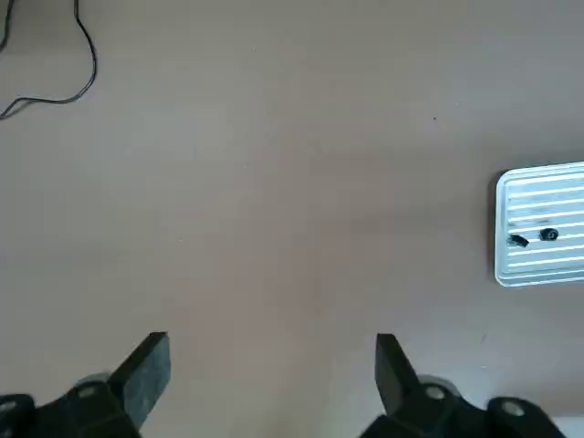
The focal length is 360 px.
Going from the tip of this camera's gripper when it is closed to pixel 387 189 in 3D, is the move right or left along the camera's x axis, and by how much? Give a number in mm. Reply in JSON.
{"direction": "right", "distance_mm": 160}

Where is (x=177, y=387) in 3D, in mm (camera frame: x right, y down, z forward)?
(-216, 304, 654)

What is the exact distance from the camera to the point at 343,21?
0.518 m

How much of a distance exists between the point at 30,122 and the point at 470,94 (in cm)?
68.6

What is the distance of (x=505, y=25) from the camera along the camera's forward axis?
51.7cm

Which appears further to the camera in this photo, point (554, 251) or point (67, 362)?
point (67, 362)

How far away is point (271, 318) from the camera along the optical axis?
62.3 centimetres

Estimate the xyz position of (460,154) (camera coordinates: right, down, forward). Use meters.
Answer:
(0.265, -0.110, 0.559)

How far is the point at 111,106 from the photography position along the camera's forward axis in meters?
0.546

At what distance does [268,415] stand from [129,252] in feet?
1.303

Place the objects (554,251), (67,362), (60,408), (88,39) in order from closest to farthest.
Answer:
(60,408)
(88,39)
(554,251)
(67,362)

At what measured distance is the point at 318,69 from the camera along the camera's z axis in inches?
20.98

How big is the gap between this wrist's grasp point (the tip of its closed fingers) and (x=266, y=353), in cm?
51.7

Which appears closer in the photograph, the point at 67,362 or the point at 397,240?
the point at 397,240

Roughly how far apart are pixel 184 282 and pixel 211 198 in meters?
0.155

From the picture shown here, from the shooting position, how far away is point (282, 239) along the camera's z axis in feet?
1.938

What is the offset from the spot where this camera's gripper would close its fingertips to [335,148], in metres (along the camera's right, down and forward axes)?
(0.074, -0.170, 0.402)

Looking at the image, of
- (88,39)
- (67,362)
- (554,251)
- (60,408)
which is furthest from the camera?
(67,362)

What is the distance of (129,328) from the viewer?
628 millimetres

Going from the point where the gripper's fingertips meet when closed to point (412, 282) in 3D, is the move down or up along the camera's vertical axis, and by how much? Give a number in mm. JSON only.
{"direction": "down", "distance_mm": 50}

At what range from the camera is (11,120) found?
1.809ft

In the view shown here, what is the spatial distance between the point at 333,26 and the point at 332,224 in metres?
0.300

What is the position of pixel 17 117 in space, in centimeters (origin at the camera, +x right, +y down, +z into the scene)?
(-43.2, -16.7, 55.0)

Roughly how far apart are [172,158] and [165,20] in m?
0.201

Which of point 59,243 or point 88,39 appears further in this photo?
point 59,243

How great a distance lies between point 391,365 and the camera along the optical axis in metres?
0.116

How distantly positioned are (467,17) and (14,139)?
0.721 metres
